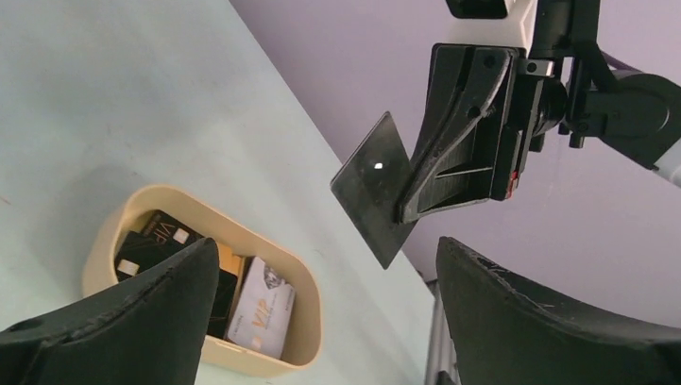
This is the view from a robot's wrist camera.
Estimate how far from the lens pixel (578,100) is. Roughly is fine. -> 31 centimetres from the camera.
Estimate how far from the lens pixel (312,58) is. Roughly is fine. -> 67 centimetres from the camera.
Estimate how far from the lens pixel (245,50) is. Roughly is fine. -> 57 centimetres from the camera.
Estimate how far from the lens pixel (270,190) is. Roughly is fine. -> 46 centimetres from the camera.
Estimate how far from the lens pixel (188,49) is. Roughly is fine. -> 46 centimetres from the camera.
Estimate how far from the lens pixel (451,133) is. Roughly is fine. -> 25 centimetres from the camera.
